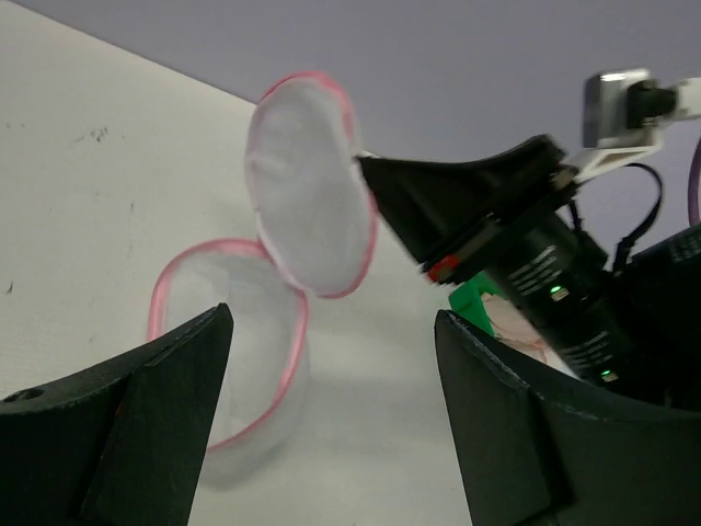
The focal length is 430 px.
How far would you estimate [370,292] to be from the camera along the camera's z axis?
60.9cm

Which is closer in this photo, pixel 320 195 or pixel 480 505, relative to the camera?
pixel 480 505

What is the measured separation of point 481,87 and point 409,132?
0.14 meters

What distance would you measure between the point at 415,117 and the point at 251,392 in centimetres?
53.3

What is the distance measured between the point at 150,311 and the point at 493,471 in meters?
0.41

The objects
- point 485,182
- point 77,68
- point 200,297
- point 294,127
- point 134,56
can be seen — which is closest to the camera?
point 485,182

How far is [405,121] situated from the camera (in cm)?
74.1

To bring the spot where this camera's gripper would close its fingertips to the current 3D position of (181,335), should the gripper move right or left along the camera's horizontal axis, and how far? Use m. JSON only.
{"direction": "left", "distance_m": 0.039}

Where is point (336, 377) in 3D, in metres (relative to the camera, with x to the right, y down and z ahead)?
(-0.014, 0.132, 0.506)

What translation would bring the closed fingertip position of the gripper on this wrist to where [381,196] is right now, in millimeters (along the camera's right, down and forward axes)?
(27, -61, 121)

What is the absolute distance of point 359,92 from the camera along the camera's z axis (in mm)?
686

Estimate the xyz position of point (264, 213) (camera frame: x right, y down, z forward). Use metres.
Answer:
(-0.064, -0.040, 0.326)

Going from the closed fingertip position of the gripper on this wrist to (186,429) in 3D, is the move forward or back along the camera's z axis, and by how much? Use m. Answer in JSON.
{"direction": "back", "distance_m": 0.039}

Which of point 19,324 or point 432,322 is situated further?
point 432,322

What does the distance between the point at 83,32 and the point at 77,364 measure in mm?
461

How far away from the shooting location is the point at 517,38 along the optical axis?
2.073ft

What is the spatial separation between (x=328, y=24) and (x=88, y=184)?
37.7 cm

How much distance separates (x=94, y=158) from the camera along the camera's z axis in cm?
48.2

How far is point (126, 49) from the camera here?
1.946ft

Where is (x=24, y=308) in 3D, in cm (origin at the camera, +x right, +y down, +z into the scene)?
(-28.3, 3.7, 37.0)

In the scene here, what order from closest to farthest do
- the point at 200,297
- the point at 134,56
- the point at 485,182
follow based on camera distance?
the point at 485,182
the point at 200,297
the point at 134,56

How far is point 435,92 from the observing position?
2.294 ft

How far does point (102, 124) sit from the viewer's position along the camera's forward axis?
0.51 meters

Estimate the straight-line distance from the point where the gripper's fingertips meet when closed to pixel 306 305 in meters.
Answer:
0.39

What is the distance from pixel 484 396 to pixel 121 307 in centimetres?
40.6

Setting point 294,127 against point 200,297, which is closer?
point 294,127

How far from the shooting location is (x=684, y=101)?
215 millimetres
